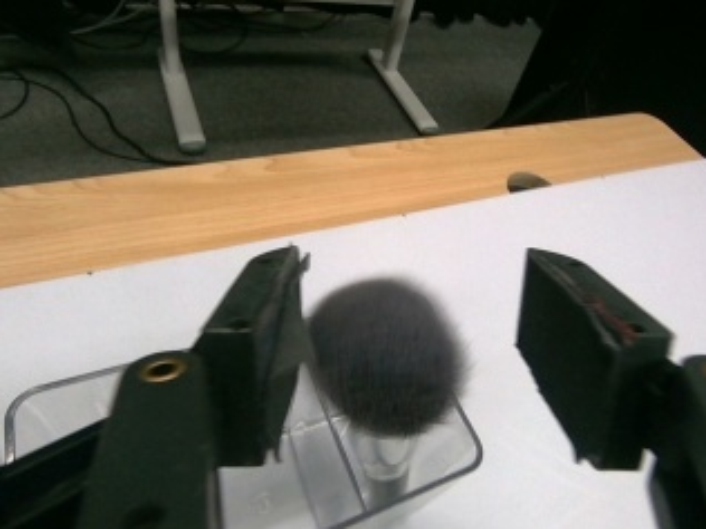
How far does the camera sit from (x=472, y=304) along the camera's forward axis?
30.9cm

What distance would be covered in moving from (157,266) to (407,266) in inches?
6.04

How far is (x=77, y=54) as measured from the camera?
146.9 centimetres

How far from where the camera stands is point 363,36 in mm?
1874

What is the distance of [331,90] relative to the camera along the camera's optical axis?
1.600 meters

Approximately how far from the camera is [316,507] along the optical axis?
0.700ft

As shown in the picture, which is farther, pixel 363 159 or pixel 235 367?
pixel 363 159

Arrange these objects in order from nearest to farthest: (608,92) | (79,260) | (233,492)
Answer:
(233,492) → (79,260) → (608,92)

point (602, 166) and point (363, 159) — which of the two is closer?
point (363, 159)

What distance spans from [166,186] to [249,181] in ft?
0.192

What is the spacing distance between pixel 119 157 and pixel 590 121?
1.129 meters

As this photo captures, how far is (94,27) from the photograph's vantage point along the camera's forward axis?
1511 millimetres

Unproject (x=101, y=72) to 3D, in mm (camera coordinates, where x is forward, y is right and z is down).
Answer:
(1438, -746, -571)

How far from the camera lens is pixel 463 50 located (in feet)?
6.466

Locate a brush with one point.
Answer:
[389, 356]

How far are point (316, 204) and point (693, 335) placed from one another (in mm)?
282

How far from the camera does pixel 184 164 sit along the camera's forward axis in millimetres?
1272

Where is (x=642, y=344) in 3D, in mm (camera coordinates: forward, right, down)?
(72, 44, 12)
